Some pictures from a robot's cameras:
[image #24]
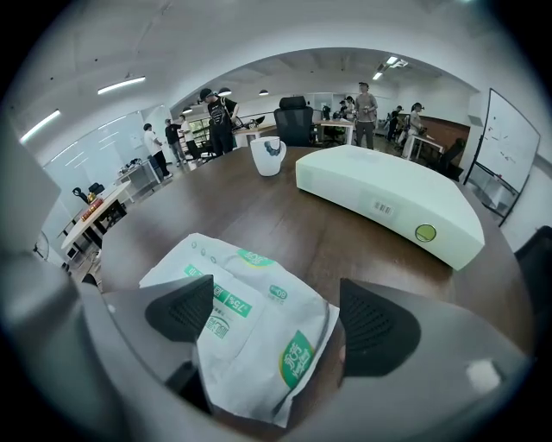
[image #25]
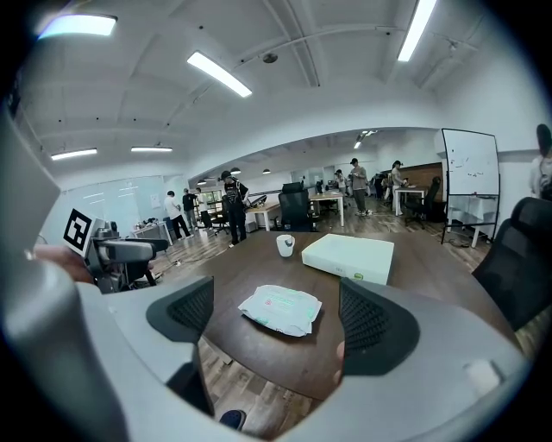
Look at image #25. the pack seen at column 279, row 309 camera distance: 0.3 m.
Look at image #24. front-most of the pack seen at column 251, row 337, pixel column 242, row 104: The pack seen at column 251, row 337.
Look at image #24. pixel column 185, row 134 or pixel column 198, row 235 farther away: Pixel column 185, row 134.
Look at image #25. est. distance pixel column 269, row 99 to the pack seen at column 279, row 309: 4.2 m.
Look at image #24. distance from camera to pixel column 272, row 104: 4.0 m.
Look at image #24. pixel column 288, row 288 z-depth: 0.1 m.
